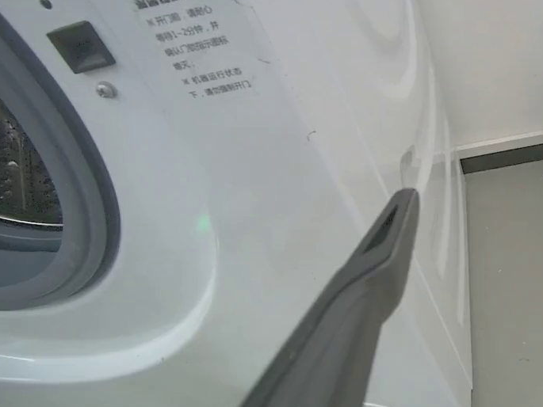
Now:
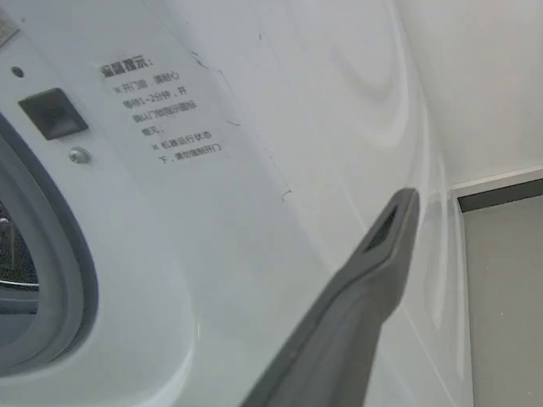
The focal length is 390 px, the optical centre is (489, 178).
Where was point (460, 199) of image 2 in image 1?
[463, 161]
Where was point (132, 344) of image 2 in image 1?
[153, 280]
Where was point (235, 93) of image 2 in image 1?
[265, 30]
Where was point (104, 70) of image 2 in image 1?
[137, 1]
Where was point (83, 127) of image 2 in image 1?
[111, 61]
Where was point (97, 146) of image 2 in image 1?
[125, 81]
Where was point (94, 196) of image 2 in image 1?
[120, 132]
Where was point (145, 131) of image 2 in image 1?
[176, 65]
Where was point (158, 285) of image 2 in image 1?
[181, 222]
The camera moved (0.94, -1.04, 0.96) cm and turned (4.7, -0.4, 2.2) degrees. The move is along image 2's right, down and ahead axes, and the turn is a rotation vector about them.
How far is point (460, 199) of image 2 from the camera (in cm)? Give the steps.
Same point in image 1: (463, 161)
Lens distortion: small
With the camera's turn undone = (463, 161) rotated by (-4.7, 0.4, -2.2) degrees = (466, 194)
Disparity in x = 466 - 460 = 6 px, too small to triangulate
Depth ≈ 80.9 cm
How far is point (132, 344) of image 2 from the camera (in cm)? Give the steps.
Same point in image 1: (153, 280)
Lens distortion: too large to triangulate
Depth ≈ 26.7 cm
